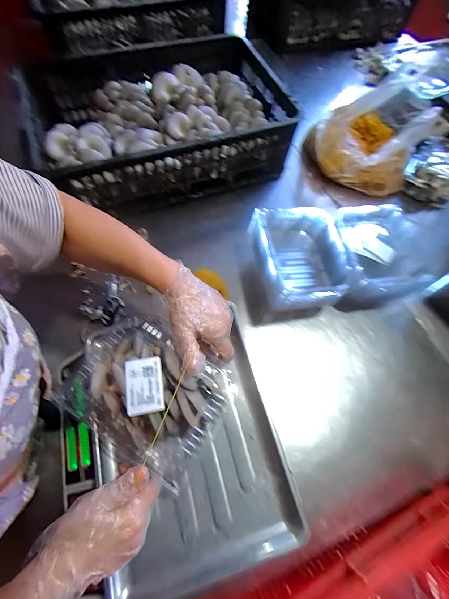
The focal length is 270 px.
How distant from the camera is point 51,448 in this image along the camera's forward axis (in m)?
0.457

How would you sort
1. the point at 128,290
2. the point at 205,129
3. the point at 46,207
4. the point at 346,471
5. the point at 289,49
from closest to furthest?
1. the point at 46,207
2. the point at 346,471
3. the point at 128,290
4. the point at 205,129
5. the point at 289,49

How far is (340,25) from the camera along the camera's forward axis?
36.87 inches

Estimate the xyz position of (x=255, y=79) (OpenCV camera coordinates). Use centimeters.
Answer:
(8.5, -60.9, 74.0)

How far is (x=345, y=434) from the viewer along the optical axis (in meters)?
0.486

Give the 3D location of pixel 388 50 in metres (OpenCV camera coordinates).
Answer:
(0.620, -0.943, 1.014)

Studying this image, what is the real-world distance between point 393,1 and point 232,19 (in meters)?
0.595

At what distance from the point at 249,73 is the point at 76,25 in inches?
22.34

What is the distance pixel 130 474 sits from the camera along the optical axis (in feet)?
0.885

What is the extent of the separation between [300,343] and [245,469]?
10.19 inches

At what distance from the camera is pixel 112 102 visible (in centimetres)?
70.2

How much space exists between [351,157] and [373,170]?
6.6 centimetres

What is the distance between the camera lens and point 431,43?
2.665 ft

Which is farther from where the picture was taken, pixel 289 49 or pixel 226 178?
pixel 289 49

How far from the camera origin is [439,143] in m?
0.726

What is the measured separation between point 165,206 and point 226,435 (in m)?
0.545

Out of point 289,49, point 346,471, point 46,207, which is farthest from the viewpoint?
point 289,49

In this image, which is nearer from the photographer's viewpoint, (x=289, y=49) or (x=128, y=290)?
(x=128, y=290)

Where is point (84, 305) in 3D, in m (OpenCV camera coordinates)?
(-0.290, 0.012, 0.552)

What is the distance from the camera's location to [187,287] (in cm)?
35.5

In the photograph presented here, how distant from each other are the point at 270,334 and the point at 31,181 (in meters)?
0.444

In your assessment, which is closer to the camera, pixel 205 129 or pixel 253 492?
pixel 253 492

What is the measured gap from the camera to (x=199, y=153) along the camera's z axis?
1.971 feet
